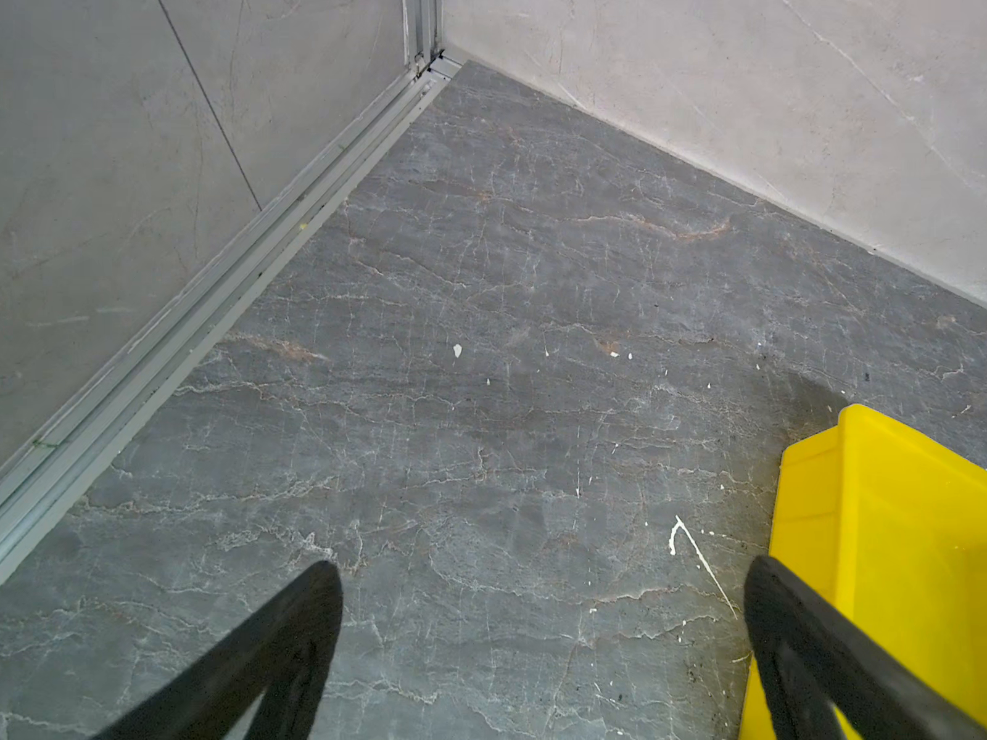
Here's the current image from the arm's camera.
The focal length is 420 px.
L/R of the yellow bin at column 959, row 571 w.r.t. gripper: right
depth of the yellow bin: 12.8 in
